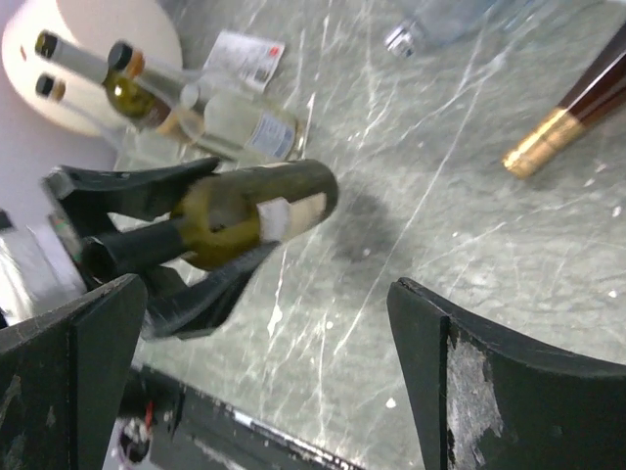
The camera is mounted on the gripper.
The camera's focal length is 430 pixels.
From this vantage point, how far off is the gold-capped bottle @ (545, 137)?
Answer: 0.353 m
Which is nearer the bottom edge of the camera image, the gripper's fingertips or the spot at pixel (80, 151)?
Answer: The gripper's fingertips
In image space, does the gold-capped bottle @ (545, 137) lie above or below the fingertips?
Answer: Above
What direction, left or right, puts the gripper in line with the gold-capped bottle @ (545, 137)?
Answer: Right
